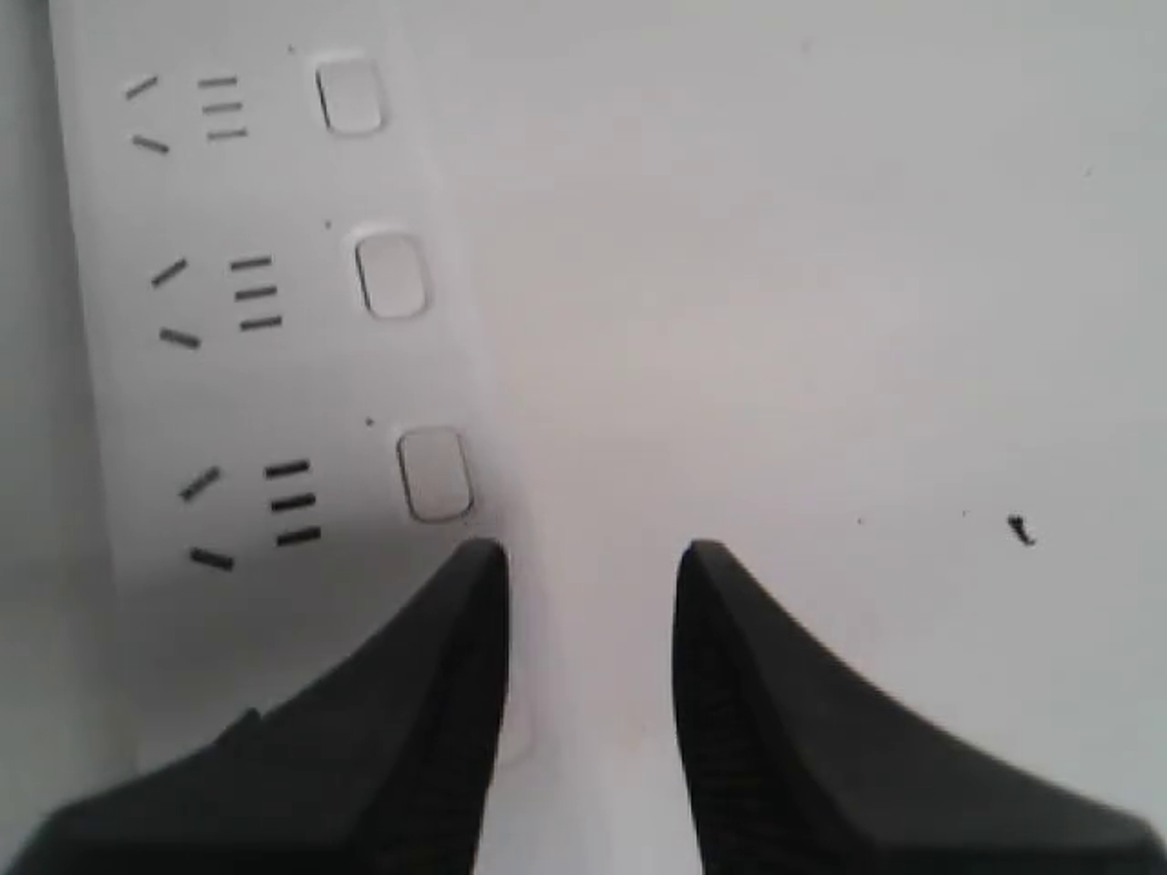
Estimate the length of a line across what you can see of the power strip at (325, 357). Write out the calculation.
Physical size ≈ 7.1 cm
Edge pixels: (93, 384), (477, 340)
Size in the image = √((477 − 93)² + (384 − 340)²) = 387 px
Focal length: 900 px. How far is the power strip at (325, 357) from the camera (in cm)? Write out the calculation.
Depth = focal length × physical size ÷ size in the image = 900 × 7.1 ÷ 387 = 16.5 cm
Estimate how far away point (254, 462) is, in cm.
16.7
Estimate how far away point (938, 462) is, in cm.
22.3
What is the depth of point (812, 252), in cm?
23.4
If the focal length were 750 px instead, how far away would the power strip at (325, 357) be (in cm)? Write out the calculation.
Depth = focal length × physical size ÷ size in the image = 750 × 7.1 ÷ 387 = 13.8 cm
